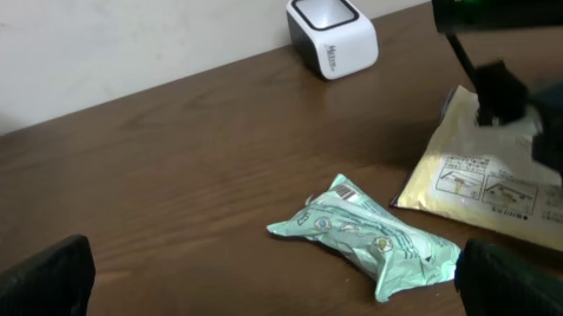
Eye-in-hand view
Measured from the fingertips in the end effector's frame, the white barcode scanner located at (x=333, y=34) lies 3.0 inches to the right, 1.6 inches down and 16.0 inches forward.
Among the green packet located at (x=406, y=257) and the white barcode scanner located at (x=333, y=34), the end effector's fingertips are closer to the green packet.
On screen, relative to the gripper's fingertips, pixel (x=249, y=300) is lower.
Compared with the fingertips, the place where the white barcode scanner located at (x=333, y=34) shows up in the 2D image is higher.
